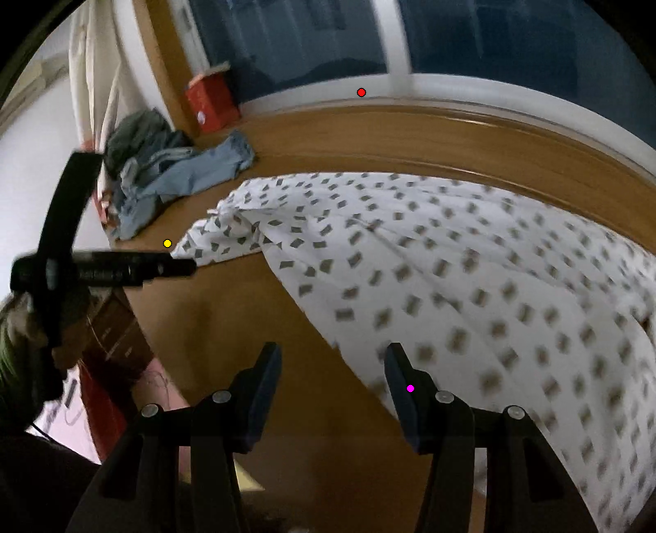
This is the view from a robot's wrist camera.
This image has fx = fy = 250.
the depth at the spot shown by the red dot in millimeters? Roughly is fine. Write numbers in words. Four hundred fifteen millimetres
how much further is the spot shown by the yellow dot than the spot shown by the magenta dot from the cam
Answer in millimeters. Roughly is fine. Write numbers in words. Three hundred thirty-one millimetres
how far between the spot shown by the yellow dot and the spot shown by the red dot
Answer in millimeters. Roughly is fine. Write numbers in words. Four hundred ninety-six millimetres
